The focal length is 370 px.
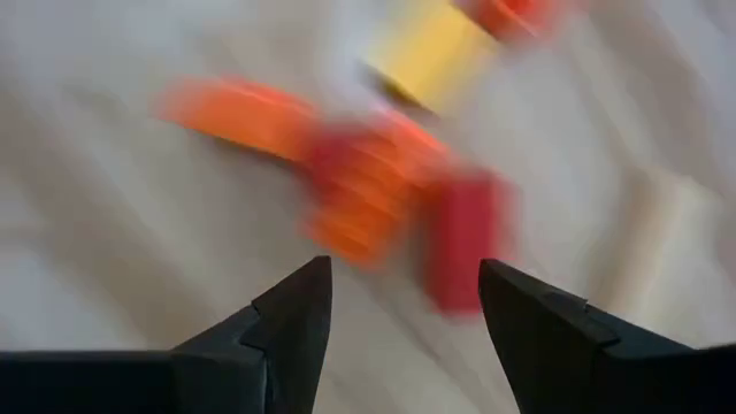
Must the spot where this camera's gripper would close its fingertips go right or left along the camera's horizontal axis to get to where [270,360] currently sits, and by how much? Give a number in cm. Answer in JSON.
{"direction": "left", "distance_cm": 2.8}

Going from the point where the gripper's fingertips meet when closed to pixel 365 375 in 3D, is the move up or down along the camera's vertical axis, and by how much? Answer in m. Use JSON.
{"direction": "down", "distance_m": 0.066}

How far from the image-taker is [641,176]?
18.4 cm

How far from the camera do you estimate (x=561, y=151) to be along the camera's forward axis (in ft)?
0.593

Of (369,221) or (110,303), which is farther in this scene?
(110,303)

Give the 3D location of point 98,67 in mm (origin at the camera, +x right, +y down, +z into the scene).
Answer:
(-126, -64, 168)

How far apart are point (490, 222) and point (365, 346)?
9.0cm

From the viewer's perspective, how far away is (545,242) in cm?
18.6

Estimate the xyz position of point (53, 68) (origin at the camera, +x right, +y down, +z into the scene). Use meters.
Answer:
(-0.146, -0.063, 0.167)

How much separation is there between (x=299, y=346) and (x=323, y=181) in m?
0.087

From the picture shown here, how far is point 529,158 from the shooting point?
7.11 inches

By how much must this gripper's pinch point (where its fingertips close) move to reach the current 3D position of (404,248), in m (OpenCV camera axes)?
(0.003, 0.001, 0.073)

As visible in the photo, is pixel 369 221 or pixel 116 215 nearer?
pixel 369 221

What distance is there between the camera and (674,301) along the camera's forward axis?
0.588 feet

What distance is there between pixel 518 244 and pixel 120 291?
0.643ft

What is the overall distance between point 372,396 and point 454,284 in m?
0.078

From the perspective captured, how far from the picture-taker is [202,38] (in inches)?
6.63

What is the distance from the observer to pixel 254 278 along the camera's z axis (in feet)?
0.597

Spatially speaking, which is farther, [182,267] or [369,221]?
[182,267]

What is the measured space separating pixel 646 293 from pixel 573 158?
77 mm

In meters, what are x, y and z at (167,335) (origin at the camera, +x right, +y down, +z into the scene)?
(-0.103, 0.062, 0.184)

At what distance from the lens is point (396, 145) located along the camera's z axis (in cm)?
15.0

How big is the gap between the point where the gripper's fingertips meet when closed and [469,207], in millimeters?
59

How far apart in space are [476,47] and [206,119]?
11.8 centimetres

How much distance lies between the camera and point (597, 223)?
0.609 ft
